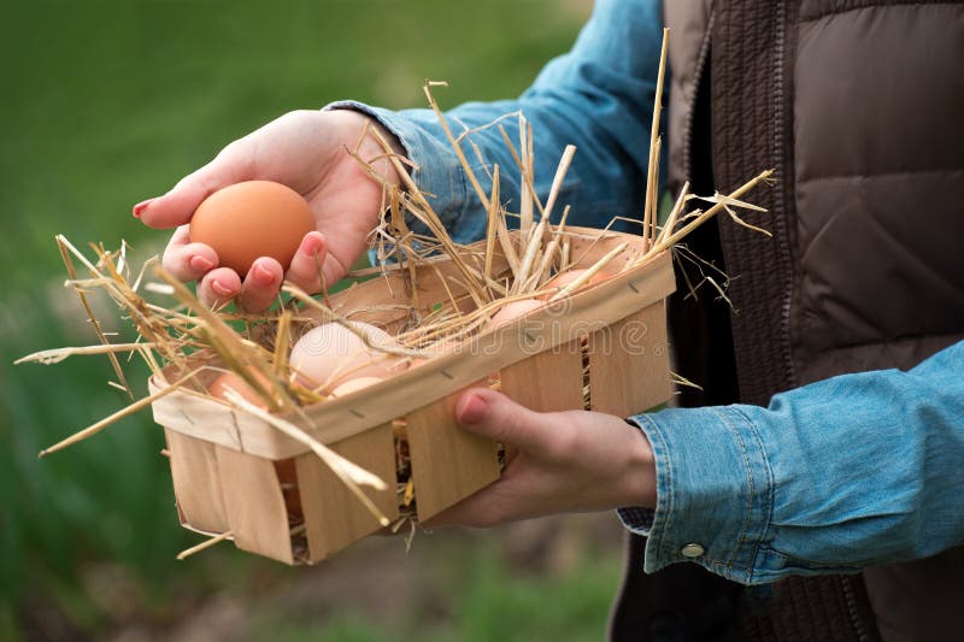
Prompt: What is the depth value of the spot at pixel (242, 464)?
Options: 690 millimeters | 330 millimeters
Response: 690 millimeters

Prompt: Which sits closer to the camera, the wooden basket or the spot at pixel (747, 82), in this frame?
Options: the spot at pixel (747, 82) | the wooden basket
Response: the wooden basket

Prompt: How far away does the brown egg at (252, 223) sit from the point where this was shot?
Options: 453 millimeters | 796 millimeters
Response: 796 millimeters

